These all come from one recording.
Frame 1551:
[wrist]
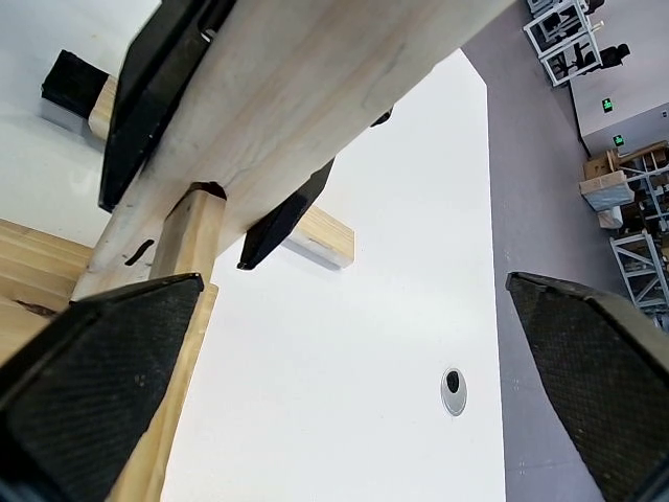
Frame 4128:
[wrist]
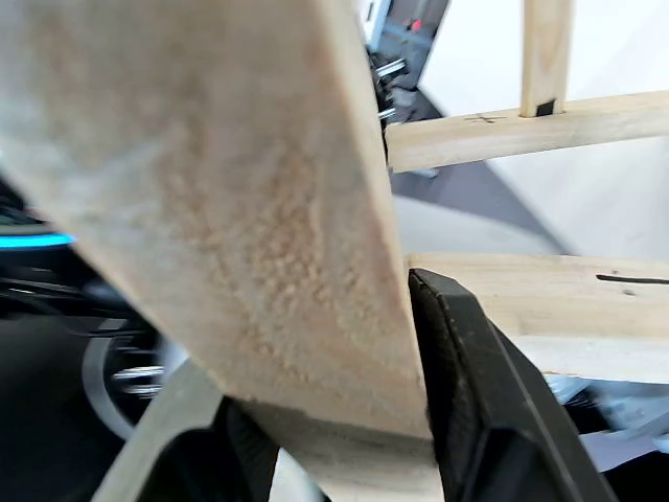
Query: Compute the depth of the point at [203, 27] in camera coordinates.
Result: Roughly 3.3 centimeters.
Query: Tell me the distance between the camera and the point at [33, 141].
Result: It's 3.8 centimeters away.
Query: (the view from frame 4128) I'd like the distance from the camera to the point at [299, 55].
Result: Estimated at 3.5 centimeters.
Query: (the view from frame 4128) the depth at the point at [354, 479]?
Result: Maybe 7.4 centimeters.
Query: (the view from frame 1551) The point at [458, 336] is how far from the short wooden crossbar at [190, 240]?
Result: They're about 38.7 centimeters apart.
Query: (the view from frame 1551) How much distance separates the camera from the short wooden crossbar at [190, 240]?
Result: Approximately 8.8 centimeters.
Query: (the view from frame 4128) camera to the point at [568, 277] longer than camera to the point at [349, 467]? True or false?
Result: true
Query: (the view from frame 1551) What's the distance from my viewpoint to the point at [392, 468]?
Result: It's about 29.8 centimeters away.
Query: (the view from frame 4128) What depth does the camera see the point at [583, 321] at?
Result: Looks like 11.2 centimeters.
